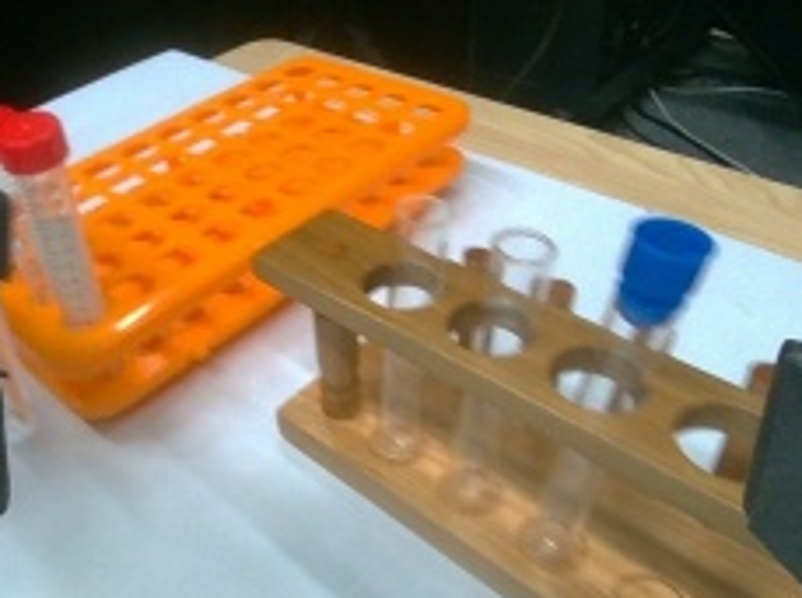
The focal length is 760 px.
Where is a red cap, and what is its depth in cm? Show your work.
Pixel: (33, 138)
Edges: (2, 149), (59, 135)
Apparent size = sqrt((59 - 2)^2 + (149 - 135)^2) = 59 px
True size ≈ 1.7 cm
Depth = focal length * true size / apparent size = 760 * 1.7 / 59 = 21.9 cm
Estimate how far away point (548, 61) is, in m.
1.52
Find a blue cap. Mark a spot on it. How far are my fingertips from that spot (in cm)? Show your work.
Where the fingertips would meet: pixel (356, 368), depth ≈ 11.2 cm
Blue cap: pixel (670, 246), depth ≈ 15.1 cm
Forward = object depth - fingertip depth = 15.1 - 11.2 = 3.9 cm
Right of the fingertips ≈ 6.6 cm
Down from the fingertips ≈ -2.2 cm
Distance = sqrt(forward^2 + right^2 + down^2) = sqrt(3.9^2 + 6.6^2 + (-2.2)^2) = 8.0 cm
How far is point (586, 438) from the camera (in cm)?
17.0
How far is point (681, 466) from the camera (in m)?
0.16
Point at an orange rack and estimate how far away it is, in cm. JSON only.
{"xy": [320, 138], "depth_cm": 37.3}
